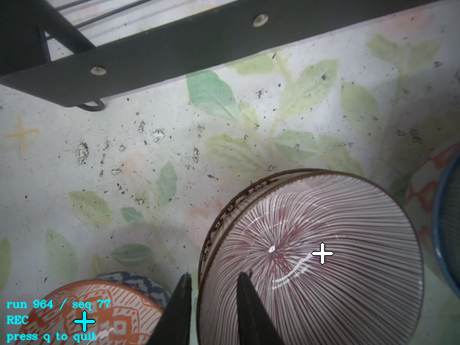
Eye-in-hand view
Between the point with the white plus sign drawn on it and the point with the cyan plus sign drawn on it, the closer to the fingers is the point with the white plus sign drawn on it.
